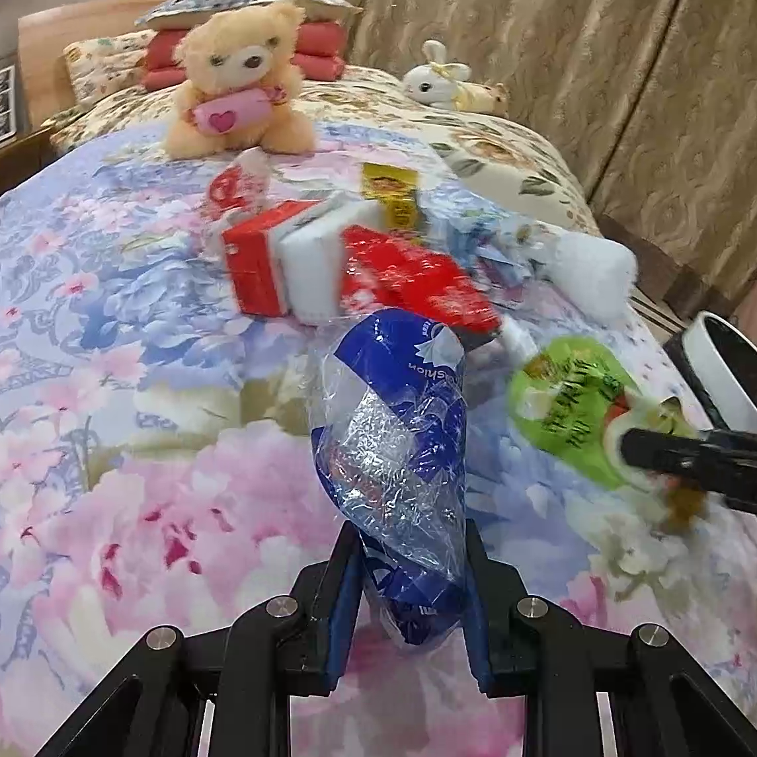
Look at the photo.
In this photo, which edge of the blue wrapper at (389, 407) faces toward the teddy bear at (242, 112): left or right?
Answer: left
In the camera image, which one lacks the other on its left side: the blue wrapper or the teddy bear?
Answer: the teddy bear
Using screen coordinates where y increases downward, is the dy needed to move a cursor from the blue wrapper to the teddy bear positive or negative?
Answer: negative
Sorting items by how far they are from the camera, farthest first, does the blue wrapper come after the teddy bear?
Answer: yes
